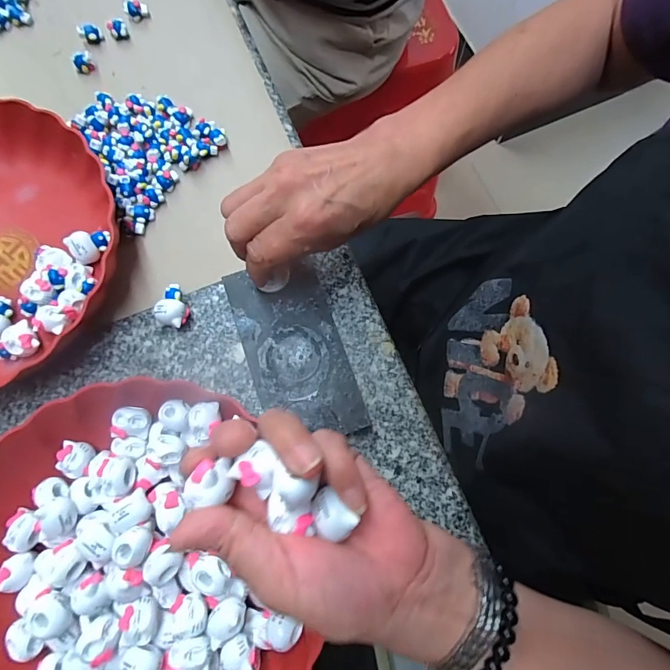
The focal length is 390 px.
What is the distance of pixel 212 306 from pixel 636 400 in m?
0.291

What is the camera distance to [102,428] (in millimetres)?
292

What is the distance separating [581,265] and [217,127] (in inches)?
12.63

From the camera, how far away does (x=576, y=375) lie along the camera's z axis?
0.230 m

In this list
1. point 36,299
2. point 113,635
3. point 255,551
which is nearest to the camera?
point 255,551

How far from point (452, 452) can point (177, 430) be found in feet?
0.763

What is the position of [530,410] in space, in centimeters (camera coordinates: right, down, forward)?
(13.2, 5.1, 26.6)

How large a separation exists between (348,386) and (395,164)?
0.158m

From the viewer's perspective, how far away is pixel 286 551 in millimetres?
174

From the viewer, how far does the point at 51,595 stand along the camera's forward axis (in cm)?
25.2

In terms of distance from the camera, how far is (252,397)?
31.3cm

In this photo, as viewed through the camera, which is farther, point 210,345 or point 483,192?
point 483,192

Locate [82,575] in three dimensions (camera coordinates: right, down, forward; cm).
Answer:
(-17.0, 16.2, 26.0)

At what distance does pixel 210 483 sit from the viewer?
6.88 inches

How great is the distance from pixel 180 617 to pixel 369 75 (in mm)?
673

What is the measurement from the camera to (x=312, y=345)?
30.1 cm

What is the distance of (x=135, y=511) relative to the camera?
25.6 cm

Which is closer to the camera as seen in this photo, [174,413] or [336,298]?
[174,413]

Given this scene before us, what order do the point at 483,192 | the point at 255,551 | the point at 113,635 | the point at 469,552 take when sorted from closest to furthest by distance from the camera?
the point at 255,551, the point at 469,552, the point at 113,635, the point at 483,192

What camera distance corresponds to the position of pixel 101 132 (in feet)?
1.173

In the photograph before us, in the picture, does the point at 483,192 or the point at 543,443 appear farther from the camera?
the point at 483,192

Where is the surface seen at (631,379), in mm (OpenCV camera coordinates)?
(148, 22, 197)

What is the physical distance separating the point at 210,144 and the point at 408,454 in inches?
12.56
